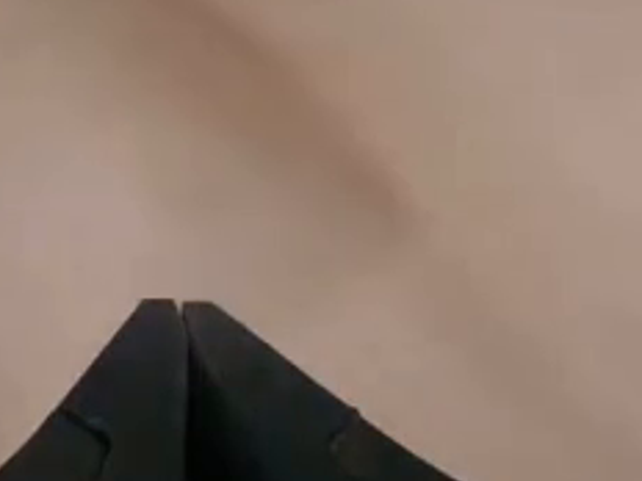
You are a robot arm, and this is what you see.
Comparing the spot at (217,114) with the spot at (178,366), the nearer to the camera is the spot at (178,366).
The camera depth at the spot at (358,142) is two hundred twenty millimetres.
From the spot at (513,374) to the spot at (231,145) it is eighty-two millimetres.
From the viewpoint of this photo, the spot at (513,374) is two hundred three millimetres away.
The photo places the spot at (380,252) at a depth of two hundred twelve millimetres.
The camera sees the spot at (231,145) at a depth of two hundred twenty-two millimetres.
